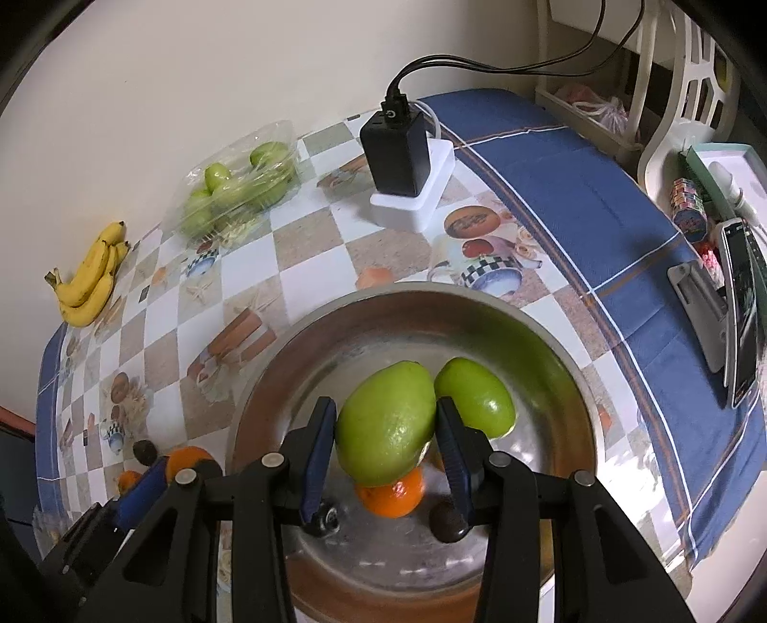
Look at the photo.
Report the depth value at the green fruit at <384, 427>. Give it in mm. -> 101 mm
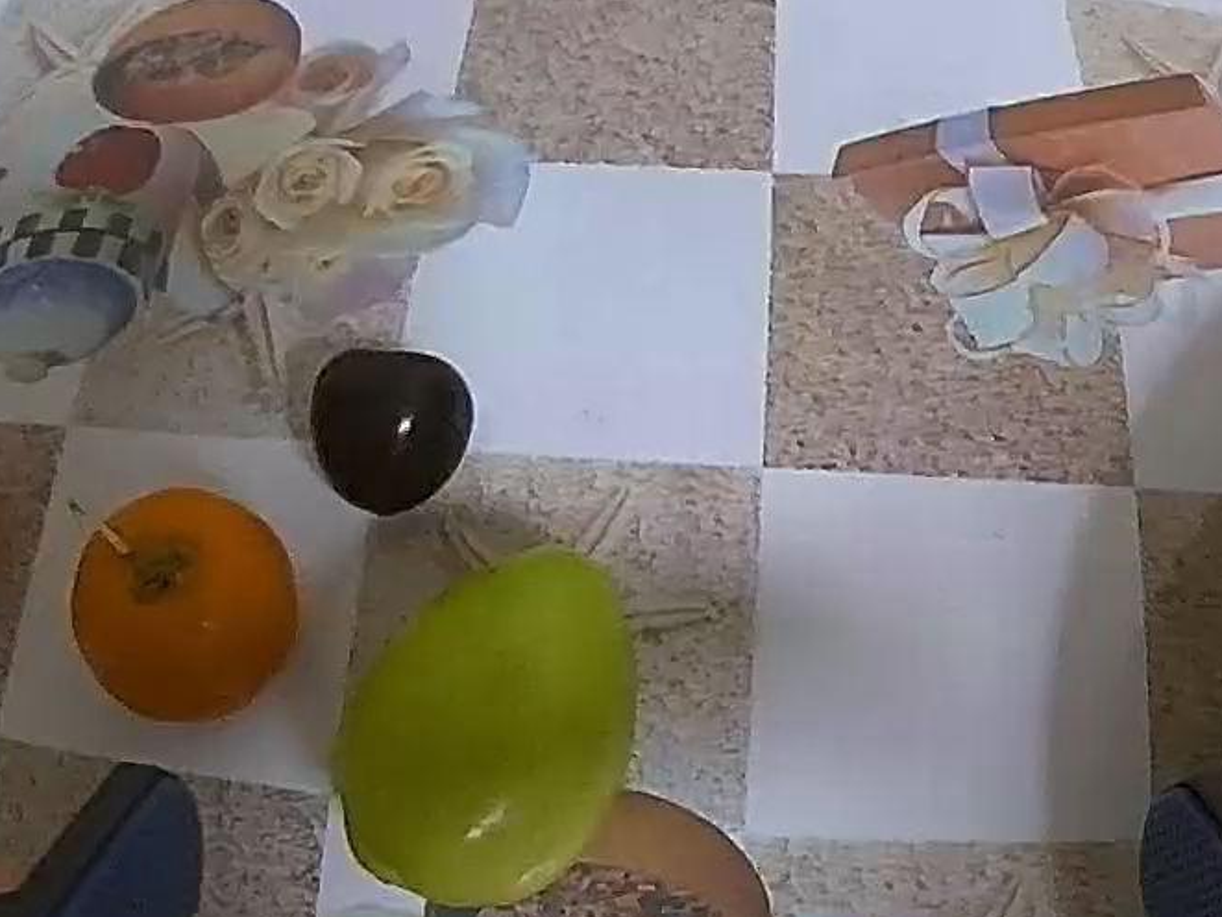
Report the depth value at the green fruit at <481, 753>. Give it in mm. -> 140 mm
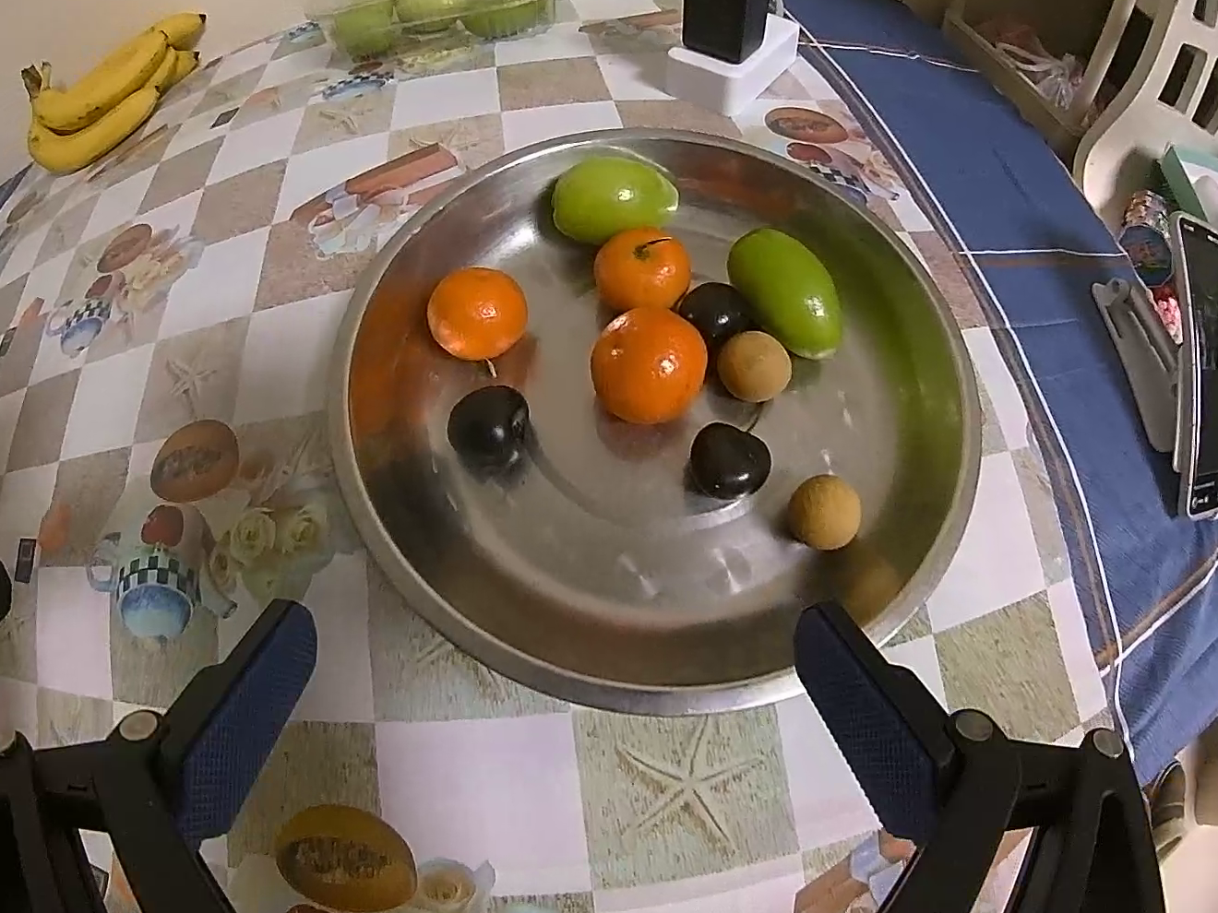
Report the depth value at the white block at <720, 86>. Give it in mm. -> 259 mm
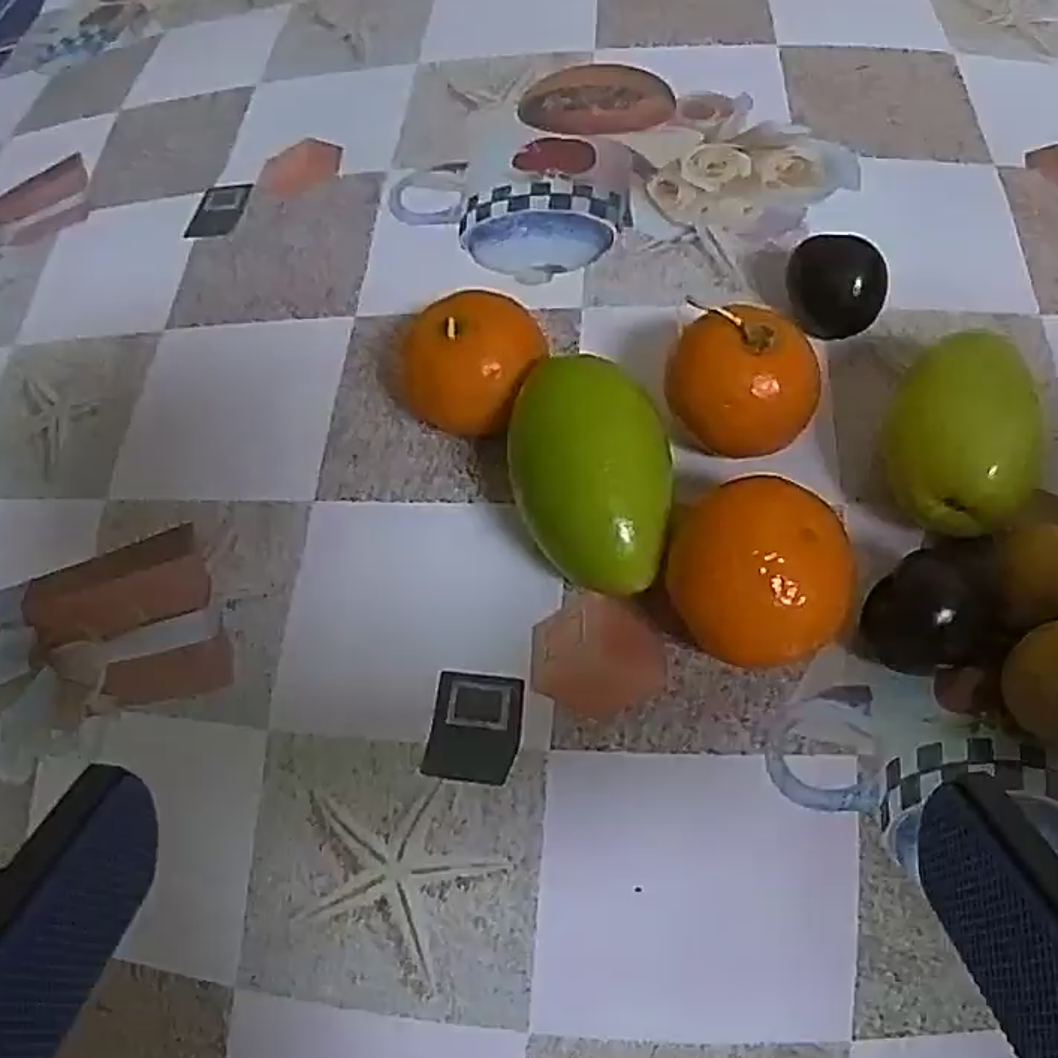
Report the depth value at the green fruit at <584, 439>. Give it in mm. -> 191 mm
